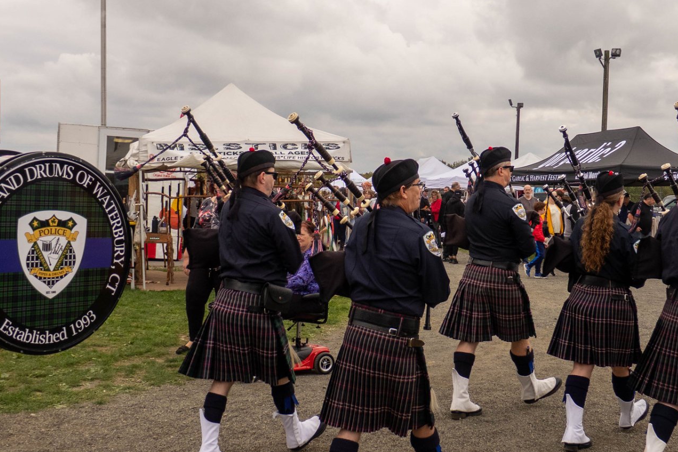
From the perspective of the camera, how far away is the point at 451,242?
4.82m

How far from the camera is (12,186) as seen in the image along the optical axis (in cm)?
214

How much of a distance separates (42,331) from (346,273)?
1.40 meters

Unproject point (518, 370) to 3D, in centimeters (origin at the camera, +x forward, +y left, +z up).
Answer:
(480, -120, -97)

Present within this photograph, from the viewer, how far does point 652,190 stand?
305 inches

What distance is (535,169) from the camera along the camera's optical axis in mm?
15014

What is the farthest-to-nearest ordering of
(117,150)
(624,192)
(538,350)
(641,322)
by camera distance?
(117,150) > (641,322) > (538,350) > (624,192)

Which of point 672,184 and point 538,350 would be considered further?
point 538,350

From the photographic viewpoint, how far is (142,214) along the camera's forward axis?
925 centimetres

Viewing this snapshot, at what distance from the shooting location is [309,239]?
4419mm

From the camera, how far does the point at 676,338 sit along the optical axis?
3589 millimetres

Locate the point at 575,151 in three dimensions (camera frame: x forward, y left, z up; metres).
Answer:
(15.74, -5.30, 1.69)

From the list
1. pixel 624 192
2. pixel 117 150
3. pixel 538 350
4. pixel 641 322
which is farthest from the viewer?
pixel 117 150

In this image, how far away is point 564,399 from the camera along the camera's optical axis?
15.2 ft

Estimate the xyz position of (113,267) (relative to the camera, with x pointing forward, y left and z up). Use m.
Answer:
(2.49, 0.83, -0.15)

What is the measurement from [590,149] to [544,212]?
8.57 feet

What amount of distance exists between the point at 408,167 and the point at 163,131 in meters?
6.86

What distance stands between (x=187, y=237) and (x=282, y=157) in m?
4.57

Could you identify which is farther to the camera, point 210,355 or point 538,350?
point 538,350

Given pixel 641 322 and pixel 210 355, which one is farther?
pixel 641 322

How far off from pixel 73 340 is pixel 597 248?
296 centimetres

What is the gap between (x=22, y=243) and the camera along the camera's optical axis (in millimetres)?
2186

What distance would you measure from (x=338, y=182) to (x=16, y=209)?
12786 millimetres
